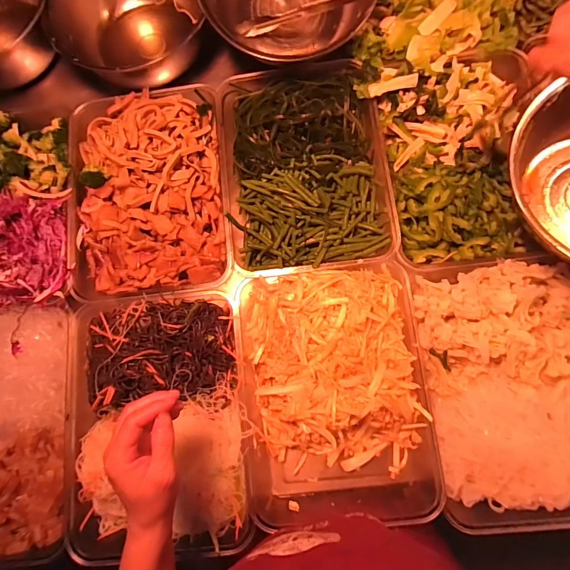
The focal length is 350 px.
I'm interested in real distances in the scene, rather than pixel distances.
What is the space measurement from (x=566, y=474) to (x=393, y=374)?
24.3 cm

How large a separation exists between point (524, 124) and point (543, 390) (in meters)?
0.35

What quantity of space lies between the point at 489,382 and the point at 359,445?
0.659ft

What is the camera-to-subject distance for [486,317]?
18.81 inches

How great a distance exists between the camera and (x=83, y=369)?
533 millimetres

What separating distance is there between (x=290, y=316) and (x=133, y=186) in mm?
333

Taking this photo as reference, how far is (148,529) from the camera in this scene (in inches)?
12.76

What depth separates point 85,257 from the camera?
1.844ft

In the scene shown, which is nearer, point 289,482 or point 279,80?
point 289,482

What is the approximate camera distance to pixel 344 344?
1.550ft

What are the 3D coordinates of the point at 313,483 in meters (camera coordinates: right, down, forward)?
(0.042, 0.290, 0.510)

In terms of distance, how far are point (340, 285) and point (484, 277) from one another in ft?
0.68

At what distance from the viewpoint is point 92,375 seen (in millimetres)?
502

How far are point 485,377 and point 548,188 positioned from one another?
29.7 centimetres

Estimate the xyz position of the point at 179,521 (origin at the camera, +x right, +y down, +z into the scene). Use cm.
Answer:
(-14.3, 32.2, 47.6)

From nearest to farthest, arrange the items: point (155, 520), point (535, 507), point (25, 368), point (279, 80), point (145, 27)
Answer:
1. point (155, 520)
2. point (535, 507)
3. point (25, 368)
4. point (279, 80)
5. point (145, 27)

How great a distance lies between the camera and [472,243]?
52.0cm

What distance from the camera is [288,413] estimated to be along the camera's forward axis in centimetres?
48.2

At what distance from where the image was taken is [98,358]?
49.6 centimetres

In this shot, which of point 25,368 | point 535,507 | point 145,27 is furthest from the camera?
point 145,27

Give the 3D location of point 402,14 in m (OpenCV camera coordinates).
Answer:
(0.187, -0.429, 0.552)

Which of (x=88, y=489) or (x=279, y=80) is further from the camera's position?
(x=279, y=80)

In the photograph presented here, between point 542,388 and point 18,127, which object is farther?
point 18,127
